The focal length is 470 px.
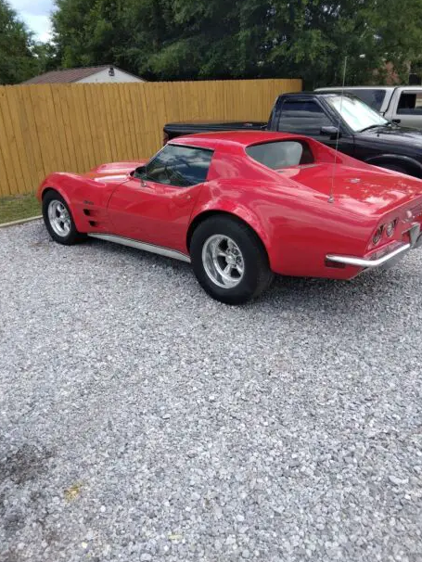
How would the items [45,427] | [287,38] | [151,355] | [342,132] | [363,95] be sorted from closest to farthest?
[45,427], [151,355], [342,132], [363,95], [287,38]

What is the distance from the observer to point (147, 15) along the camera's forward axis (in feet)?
74.3

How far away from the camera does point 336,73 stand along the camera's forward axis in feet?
55.5

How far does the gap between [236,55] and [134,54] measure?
9308mm

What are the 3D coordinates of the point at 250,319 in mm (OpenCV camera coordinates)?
(327, 316, 3830)

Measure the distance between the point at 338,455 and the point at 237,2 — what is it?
62.3ft

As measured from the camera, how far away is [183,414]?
275 cm

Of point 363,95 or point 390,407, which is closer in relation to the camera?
point 390,407

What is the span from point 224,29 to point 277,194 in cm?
1823

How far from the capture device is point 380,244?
3.42m

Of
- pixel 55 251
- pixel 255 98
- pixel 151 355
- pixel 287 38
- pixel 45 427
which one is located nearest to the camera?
pixel 45 427

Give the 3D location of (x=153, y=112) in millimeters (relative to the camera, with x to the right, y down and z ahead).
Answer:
(-1373, -4017, 11055)

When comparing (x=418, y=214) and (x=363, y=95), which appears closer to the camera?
(x=418, y=214)

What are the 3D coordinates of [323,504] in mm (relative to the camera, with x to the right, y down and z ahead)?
(507, 1007, 2118)

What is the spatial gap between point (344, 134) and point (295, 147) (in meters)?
2.58

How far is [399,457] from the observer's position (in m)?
2.37

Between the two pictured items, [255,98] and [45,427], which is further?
[255,98]

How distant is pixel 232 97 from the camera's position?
513 inches

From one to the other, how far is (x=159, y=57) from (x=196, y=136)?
705 inches

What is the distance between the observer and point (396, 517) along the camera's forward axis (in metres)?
2.04

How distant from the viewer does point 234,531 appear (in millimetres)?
1999

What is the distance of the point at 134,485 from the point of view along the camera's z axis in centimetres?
226

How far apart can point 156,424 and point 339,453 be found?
102 cm
